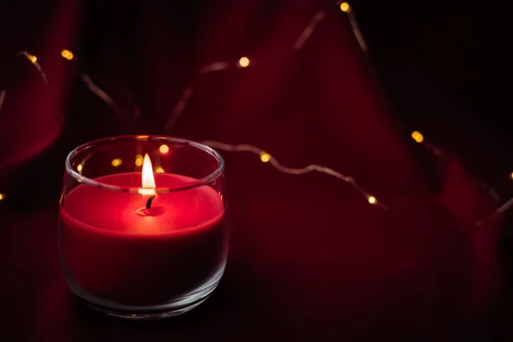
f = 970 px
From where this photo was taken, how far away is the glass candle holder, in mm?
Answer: 462 millimeters.
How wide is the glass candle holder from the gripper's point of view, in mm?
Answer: 81 millimeters.
